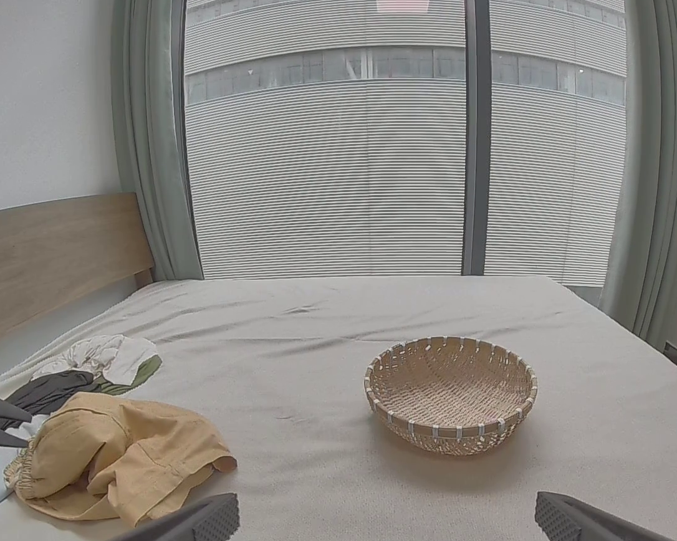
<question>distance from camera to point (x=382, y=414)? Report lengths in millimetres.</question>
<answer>About 403 mm</answer>
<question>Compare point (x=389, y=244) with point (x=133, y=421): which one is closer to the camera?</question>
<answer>Point (x=133, y=421)</answer>
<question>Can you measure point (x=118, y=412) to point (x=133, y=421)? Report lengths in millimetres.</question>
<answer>About 42 mm</answer>
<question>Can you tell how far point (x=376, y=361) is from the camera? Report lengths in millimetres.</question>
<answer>About 530 mm</answer>
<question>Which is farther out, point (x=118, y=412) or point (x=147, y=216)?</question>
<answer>Point (x=147, y=216)</answer>
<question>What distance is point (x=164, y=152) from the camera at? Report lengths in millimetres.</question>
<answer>About 1438 mm</answer>
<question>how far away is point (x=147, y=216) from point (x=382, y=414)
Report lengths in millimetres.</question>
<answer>About 1584 mm</answer>
